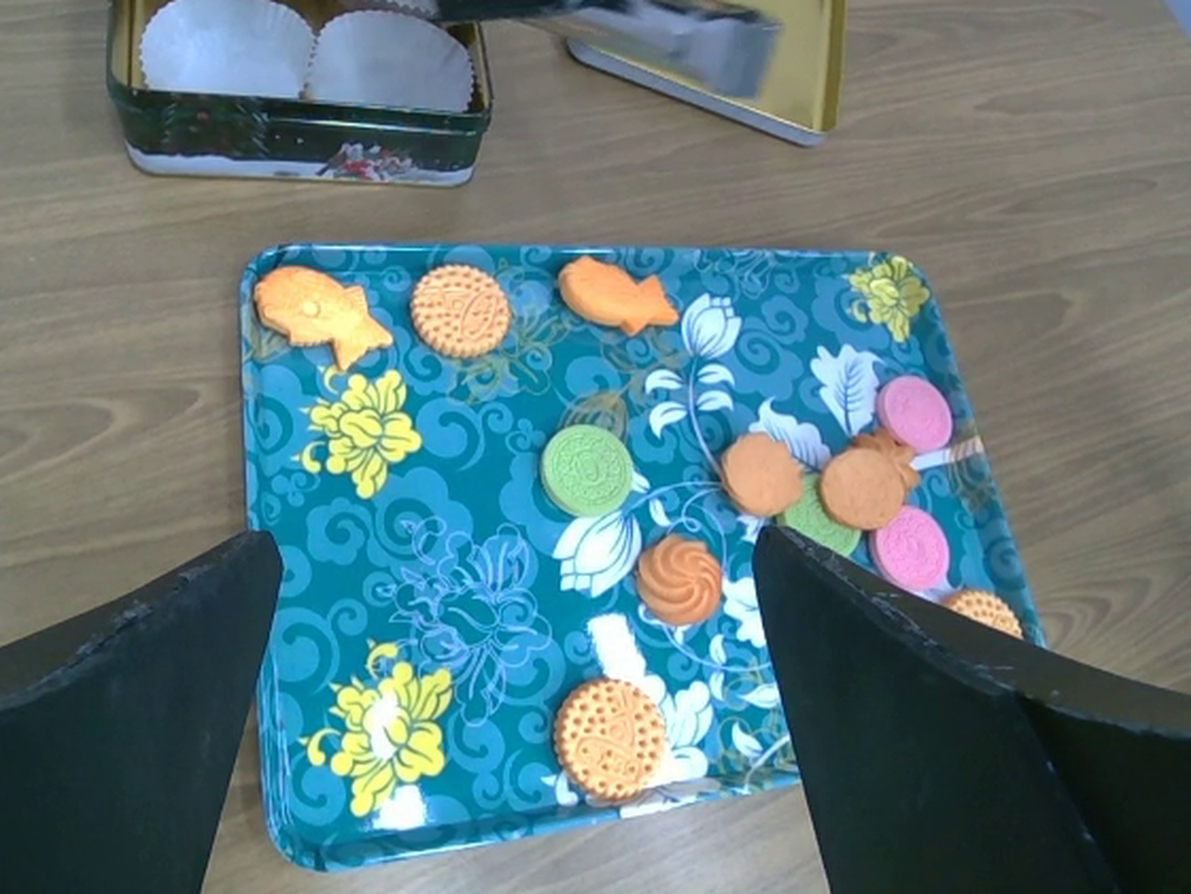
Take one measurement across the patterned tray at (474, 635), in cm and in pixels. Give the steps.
Real span ≈ 26.6 cm
Edge pixels: (627, 249), (656, 806)
Apparent span = √((656 - 627)² + (806 - 249)²) = 558 px
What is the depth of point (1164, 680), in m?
0.446
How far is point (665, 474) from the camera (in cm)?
40.3
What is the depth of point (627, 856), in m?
0.345
